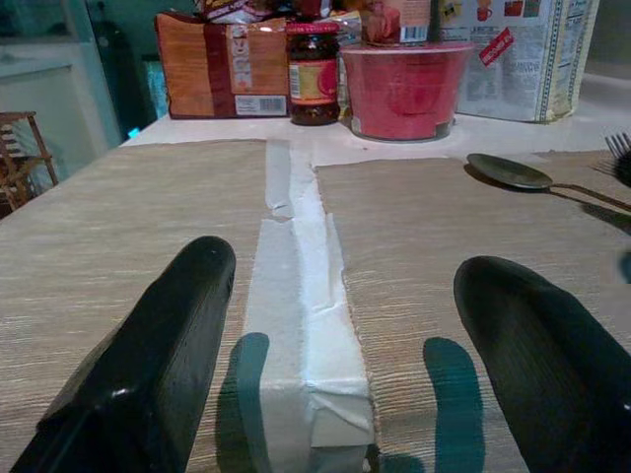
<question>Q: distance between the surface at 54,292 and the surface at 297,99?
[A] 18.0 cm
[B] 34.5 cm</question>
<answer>[B]</answer>
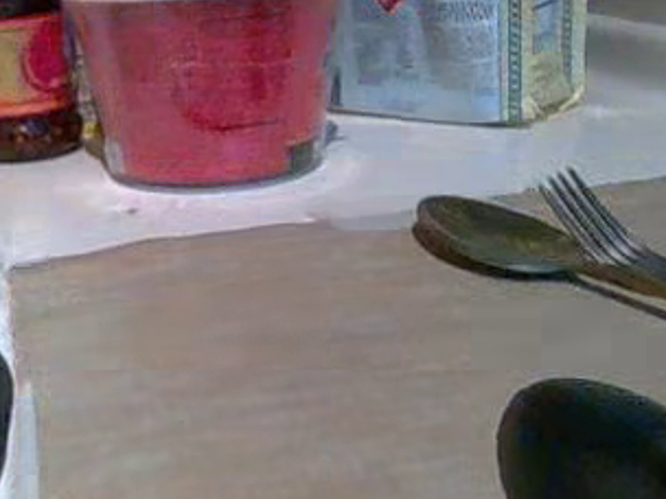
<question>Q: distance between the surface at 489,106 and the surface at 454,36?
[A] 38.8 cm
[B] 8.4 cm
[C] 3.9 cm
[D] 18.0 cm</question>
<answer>[C]</answer>
